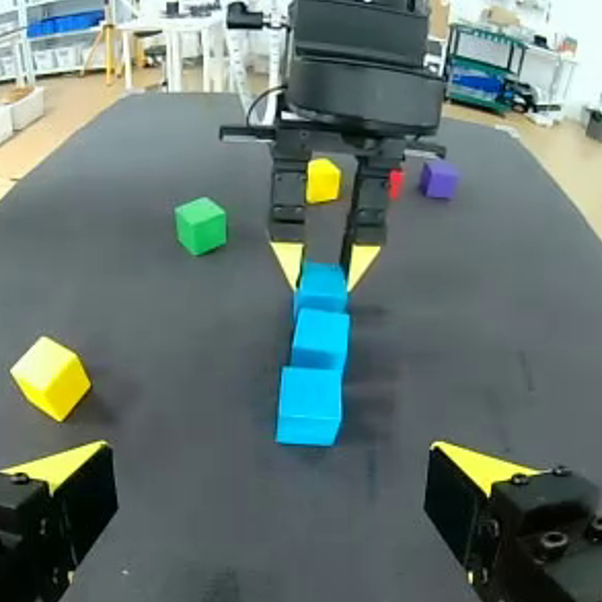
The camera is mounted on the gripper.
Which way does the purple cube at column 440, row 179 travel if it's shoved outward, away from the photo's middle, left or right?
Right

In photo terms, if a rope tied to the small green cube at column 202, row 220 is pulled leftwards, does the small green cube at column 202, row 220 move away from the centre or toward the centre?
Away from the centre

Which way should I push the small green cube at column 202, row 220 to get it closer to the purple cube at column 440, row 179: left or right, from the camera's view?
Right

